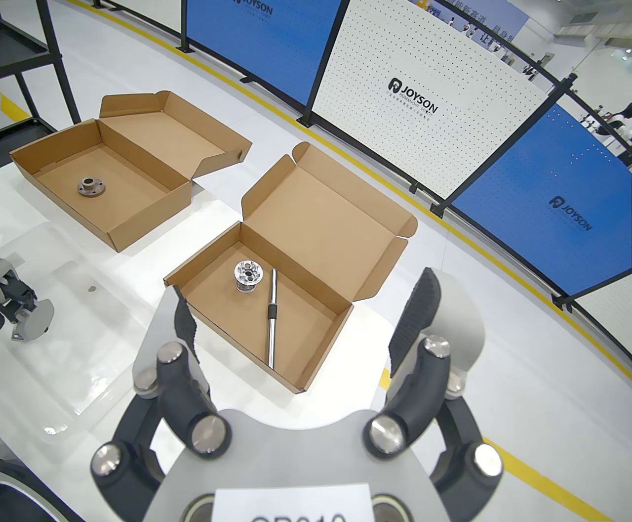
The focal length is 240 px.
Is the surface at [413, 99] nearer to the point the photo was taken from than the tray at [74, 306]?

Nope

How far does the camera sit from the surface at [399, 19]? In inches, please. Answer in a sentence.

The surface at [399, 19] has a depth from the camera of 46.9 inches.

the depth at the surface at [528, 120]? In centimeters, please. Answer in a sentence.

The surface at [528, 120] sits 119.4 centimeters from the camera.

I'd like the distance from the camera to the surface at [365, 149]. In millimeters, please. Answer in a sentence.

From where the picture was taken, the surface at [365, 149] is about 1716 millimeters away.

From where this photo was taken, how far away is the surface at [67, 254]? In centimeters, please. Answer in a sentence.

The surface at [67, 254] sits 43.5 centimeters from the camera.

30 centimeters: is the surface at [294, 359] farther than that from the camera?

Yep

